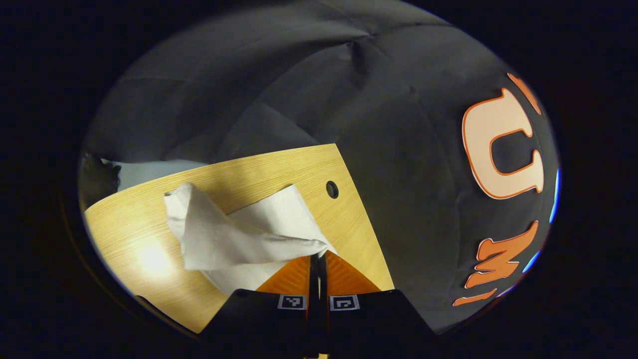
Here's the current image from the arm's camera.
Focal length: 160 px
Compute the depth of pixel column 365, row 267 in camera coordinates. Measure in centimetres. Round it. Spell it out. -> forty-six centimetres
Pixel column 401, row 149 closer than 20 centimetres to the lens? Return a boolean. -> false
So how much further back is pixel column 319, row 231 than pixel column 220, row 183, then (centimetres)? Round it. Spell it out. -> thirteen centimetres
